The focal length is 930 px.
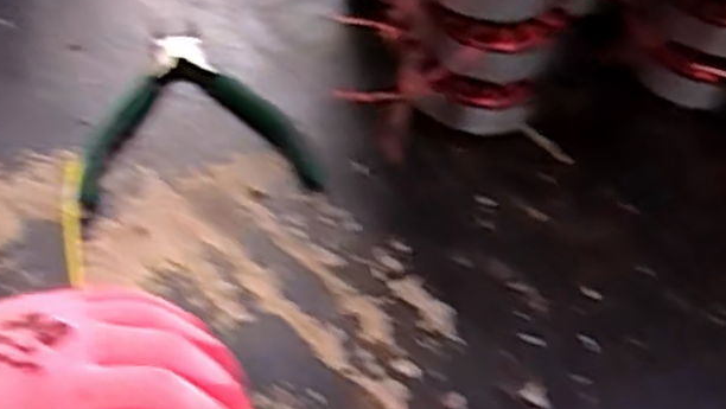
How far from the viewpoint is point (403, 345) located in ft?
1.537

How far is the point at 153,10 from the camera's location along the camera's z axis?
0.610 metres

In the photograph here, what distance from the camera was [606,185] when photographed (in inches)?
21.34

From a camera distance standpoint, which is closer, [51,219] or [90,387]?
[90,387]

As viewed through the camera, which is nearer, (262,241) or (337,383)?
(337,383)

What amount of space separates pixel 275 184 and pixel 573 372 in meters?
0.193

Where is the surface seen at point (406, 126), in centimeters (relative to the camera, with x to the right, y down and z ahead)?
(2.6, -4.6, 54.7)

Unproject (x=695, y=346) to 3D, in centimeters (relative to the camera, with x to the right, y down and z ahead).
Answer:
(17.3, 7.4, 48.3)

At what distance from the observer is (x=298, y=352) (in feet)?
1.504

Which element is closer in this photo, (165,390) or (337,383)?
(165,390)

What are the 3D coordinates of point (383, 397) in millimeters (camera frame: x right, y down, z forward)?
(10, 93, 446)

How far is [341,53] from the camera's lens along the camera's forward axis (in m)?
0.610

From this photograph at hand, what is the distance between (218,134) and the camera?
0.546 metres

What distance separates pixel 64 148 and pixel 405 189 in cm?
19.4

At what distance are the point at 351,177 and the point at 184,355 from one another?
18.9 cm

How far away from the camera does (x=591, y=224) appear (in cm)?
52.6

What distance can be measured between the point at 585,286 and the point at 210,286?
0.656ft

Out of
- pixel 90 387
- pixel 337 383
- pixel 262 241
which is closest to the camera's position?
pixel 90 387

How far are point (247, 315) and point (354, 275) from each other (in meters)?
0.062

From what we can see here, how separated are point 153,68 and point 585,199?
0.270 meters

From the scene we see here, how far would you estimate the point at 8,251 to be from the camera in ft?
1.545

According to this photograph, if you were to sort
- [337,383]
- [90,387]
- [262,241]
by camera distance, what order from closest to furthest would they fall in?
[90,387]
[337,383]
[262,241]

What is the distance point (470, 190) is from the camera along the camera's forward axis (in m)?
0.531
